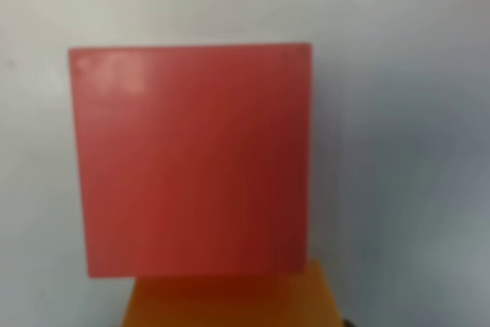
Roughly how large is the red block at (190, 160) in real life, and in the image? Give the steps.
True size ≈ 4.1 cm
Opposite edges: (80, 163), (308, 158)
Apparent size = √((308 − 80)² + (163 − 158)²) = 228 px
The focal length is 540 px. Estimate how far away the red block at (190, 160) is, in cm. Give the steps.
Depth = focal length × true size ÷ apparent size = 540 × 4.1 ÷ 228 = 9.7 cm
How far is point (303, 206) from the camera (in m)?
0.100
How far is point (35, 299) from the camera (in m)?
0.149
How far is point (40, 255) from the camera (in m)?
0.146
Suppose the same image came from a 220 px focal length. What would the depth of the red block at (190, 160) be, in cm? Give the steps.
Depth = focal length × true size ÷ apparent size = 220 × 4.1 ÷ 228 = 4.0 cm
